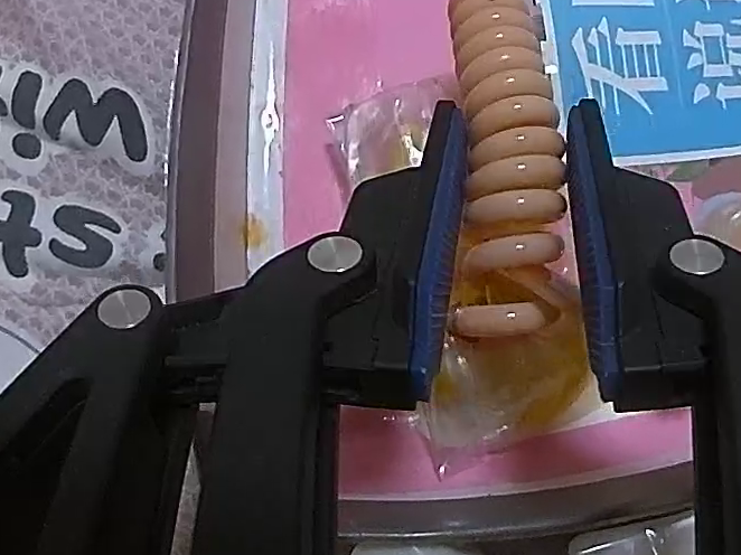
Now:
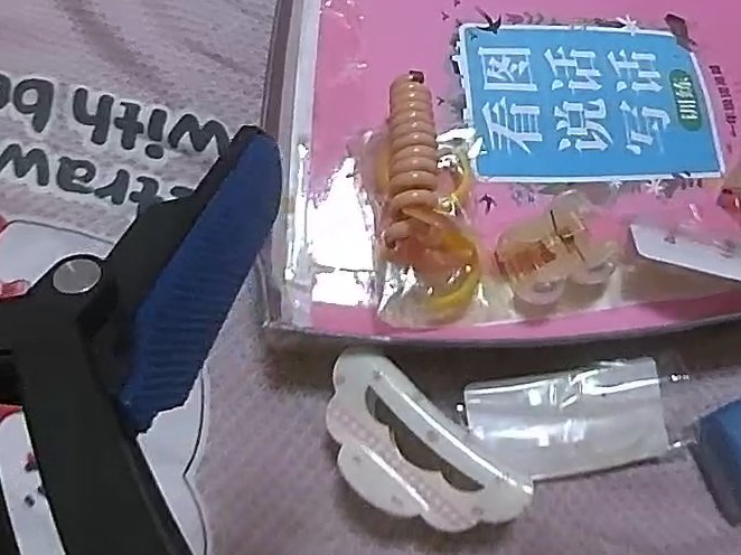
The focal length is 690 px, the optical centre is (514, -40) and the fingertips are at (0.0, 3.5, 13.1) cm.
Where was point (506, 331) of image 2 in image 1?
[635, 439]
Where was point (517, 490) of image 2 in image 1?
out of view
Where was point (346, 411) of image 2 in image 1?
out of view
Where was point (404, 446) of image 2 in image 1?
out of view
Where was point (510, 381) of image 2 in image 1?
[639, 521]
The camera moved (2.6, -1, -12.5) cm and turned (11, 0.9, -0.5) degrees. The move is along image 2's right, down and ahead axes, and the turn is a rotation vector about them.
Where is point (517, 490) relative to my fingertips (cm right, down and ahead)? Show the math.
In image 1: out of view, so can't triangulate
Estimated depth ≈ 15.9 cm
Right of the camera ≈ 0.1 cm
Down from the camera ≈ 15.6 cm
From the fingertips = (right, down, depth) − fingertips = (0.1, 15.6, 15.9) − (0.0, 3.5, 13.1) = (0.1, 12.1, 2.8) cm
Is that point where the fingertips would close? no
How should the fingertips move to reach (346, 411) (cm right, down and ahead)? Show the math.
In image 1: out of view, so can't triangulate
Estimated depth ≈ 17.8 cm
Right of the camera ≈ -5.3 cm
Down from the camera ≈ 14.1 cm
From the fingertips = (right, down, depth) − fingertips = (-5.3, 14.1, 17.8) − (0.0, 3.5, 13.1) = (-5.3, 10.6, 4.7) cm
Is that point where the fingertips would close? no
